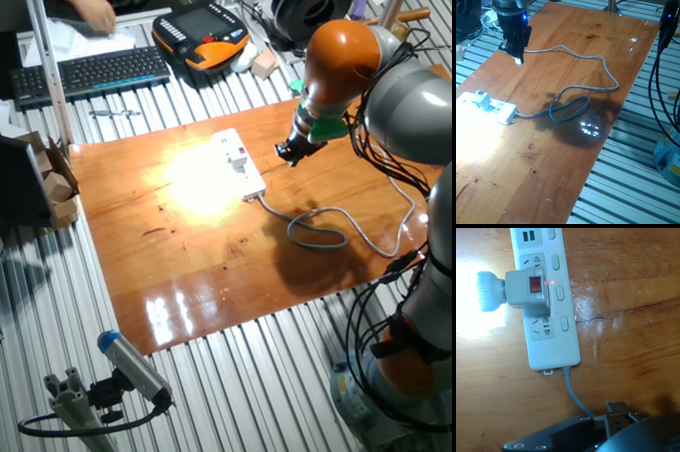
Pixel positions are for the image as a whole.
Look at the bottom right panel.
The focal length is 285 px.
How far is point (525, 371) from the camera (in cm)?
41.6
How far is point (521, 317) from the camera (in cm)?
42.0
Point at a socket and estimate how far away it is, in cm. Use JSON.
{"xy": [549, 323], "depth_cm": 39.1}
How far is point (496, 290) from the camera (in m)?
0.336
